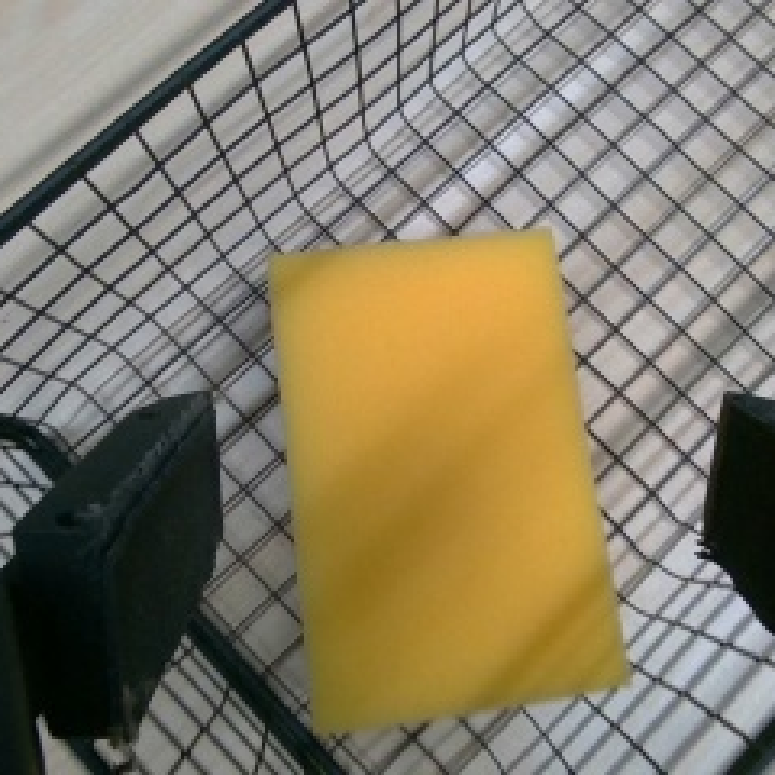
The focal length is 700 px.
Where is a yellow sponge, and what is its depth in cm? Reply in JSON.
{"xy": [447, 476], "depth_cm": 15.5}
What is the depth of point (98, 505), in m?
0.07
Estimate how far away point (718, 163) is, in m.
0.20
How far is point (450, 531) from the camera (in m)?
0.15
